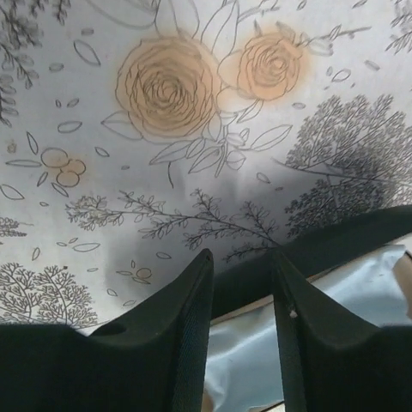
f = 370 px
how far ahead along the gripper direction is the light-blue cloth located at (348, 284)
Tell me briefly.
0.014 metres or so.
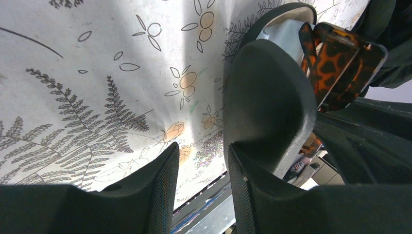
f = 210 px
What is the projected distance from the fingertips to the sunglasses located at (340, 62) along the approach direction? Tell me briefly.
Around 0.025 metres to go.
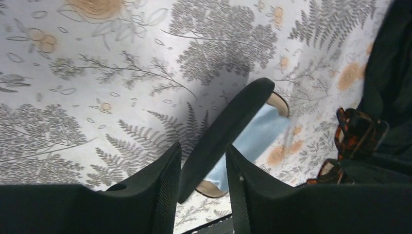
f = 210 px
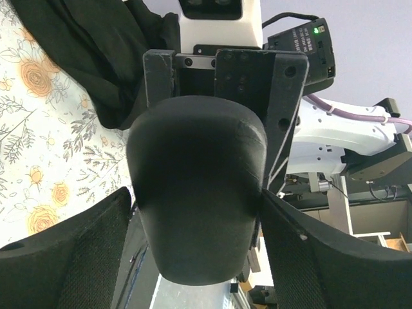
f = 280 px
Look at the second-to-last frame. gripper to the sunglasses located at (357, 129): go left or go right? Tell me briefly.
Easy: right.
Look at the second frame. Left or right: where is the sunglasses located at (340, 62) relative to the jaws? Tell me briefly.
Going by the photo, right.
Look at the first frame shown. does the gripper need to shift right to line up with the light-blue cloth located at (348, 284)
yes
